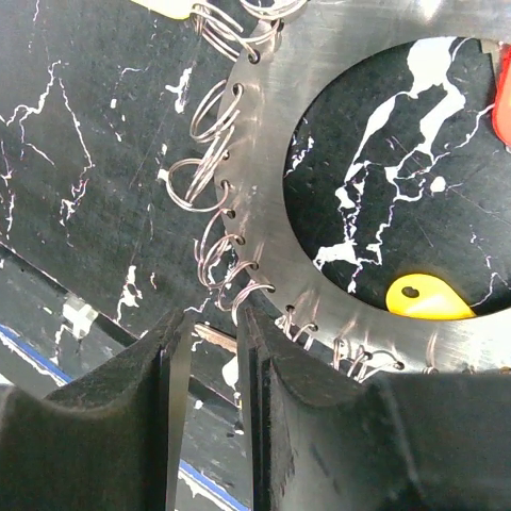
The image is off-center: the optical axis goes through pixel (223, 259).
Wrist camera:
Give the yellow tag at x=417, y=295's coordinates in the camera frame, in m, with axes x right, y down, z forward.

[0.067, 0.012, 0.143]

